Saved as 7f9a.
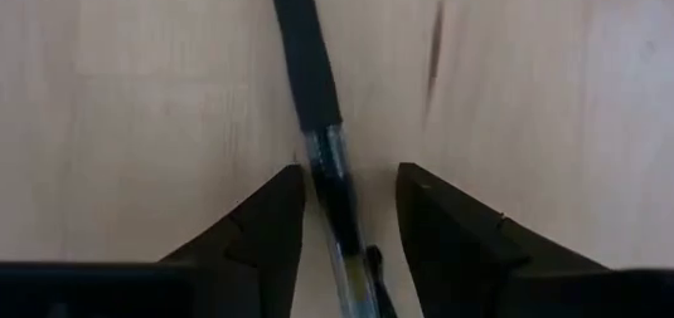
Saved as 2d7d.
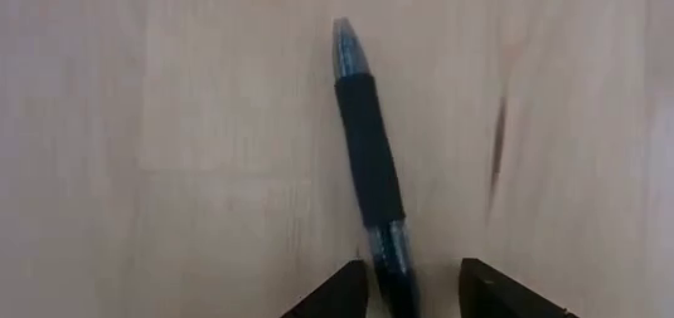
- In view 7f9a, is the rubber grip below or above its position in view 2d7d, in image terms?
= above
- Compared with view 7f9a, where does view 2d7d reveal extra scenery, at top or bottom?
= top
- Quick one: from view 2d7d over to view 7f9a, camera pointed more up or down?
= down
